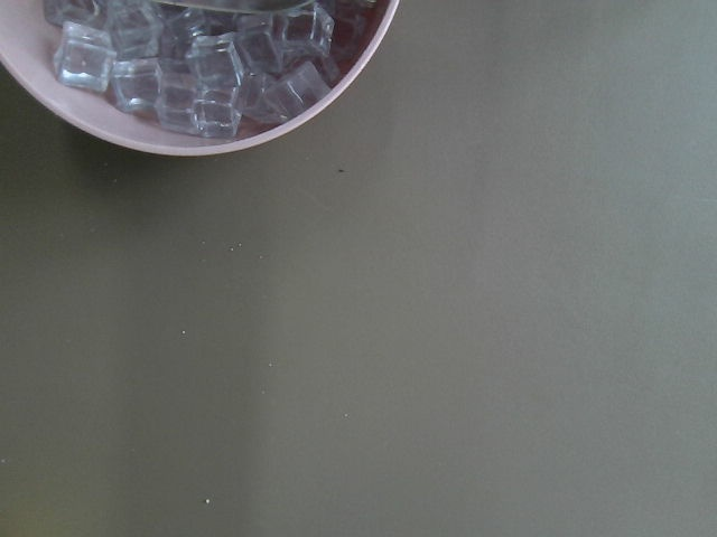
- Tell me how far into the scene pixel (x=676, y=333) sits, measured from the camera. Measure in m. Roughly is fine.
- 0.34 metres.
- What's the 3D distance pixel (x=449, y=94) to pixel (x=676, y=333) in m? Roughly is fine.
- 0.21 metres.
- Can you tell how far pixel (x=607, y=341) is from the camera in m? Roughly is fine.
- 0.34 metres.
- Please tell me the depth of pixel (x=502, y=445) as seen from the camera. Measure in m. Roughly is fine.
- 0.35 metres.
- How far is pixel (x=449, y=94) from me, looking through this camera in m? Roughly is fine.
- 0.32 metres.
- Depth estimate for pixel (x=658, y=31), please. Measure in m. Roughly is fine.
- 0.32 metres.
